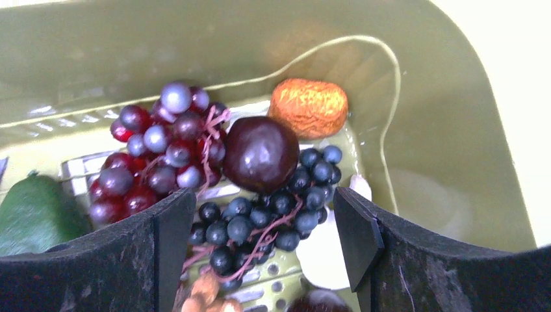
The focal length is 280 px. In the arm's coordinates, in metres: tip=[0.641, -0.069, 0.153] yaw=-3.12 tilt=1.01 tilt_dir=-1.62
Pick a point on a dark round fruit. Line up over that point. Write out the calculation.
Dark round fruit: at (260, 154)
Going straight down, the gripper lands at: (257, 193)
Gap right in the picture ≈ 0.002 m
Gap up in the picture ≈ 0.027 m
Picture right, in the arm's axes = (cos(yaw), sin(yaw)) = (cos(-3.12), sin(-3.12)) = (-1.000, -0.022)
Picture up, in the arm's axes = (-sin(yaw), cos(yaw)) = (0.022, -1.000)
Move = gap right × picture right + gap up × picture up = 0.002 × (-1.000, -0.022) + 0.027 × (0.022, -1.000) = (-0.001, -0.027) m
New position = tip + move = (0.641, -0.069) + (-0.001, -0.027) = (0.640, -0.096) m
Length of the move = √((-0.001)² + (-0.027)²) = 0.027 m
Already lined up (within 0.02 m)? 0.027 ≥ 0.02, so no
